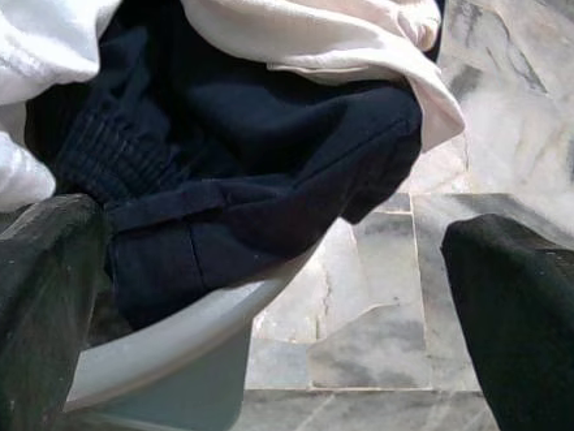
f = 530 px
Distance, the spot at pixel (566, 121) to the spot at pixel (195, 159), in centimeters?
118.0
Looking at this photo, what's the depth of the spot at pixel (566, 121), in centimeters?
120.6
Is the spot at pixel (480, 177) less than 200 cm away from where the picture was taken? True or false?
True
